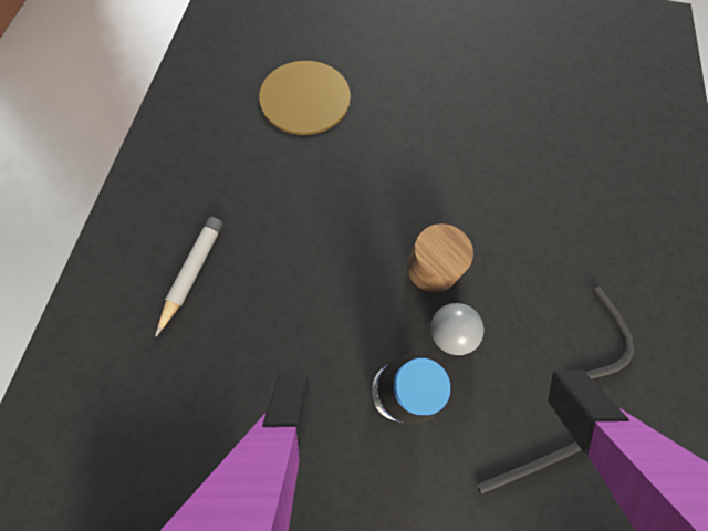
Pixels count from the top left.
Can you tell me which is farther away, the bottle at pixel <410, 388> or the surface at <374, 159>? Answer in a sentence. Between the bottle at pixel <410, 388> and the surface at <374, 159>, the one lying at greater depth is the surface at <374, 159>.
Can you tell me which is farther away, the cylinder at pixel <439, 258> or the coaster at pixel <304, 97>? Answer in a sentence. Between the cylinder at pixel <439, 258> and the coaster at pixel <304, 97>, the one lying at greater depth is the coaster.
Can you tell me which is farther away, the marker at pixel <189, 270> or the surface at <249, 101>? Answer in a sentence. Between the marker at pixel <189, 270> and the surface at <249, 101>, the one lying at greater depth is the surface at <249, 101>.
